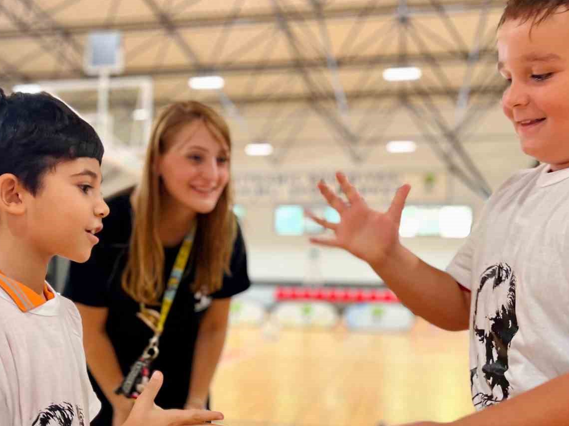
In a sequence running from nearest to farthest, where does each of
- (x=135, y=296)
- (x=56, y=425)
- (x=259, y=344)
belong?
(x=56, y=425)
(x=135, y=296)
(x=259, y=344)

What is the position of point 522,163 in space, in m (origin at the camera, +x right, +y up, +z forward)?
(5.35, 1.11, 13.90)

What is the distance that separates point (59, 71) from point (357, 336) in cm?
881

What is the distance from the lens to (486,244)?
109 cm

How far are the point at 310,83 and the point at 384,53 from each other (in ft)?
5.82

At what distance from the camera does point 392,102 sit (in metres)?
15.3

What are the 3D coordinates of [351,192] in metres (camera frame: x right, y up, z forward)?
(0.13, 0.04, 1.24)

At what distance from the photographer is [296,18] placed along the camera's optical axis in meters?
11.0

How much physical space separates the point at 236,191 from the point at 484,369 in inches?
526

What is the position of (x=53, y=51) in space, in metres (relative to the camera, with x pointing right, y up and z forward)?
(-4.81, 3.35, 13.01)

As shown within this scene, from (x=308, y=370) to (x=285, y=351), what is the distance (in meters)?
1.83

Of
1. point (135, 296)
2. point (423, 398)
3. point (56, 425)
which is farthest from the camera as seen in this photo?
point (423, 398)

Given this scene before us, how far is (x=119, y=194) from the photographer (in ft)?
6.10

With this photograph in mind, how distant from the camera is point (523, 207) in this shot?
1.02m

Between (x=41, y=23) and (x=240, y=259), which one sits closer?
(x=240, y=259)

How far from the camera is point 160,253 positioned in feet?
5.68

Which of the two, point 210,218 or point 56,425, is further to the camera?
point 210,218

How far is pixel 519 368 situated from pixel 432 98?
14.7m

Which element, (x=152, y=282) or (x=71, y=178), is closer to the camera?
(x=71, y=178)

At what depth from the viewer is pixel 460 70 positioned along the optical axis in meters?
13.4

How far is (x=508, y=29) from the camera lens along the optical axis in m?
0.97

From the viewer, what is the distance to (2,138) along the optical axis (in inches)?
39.1

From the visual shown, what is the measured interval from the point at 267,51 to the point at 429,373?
25.1 feet
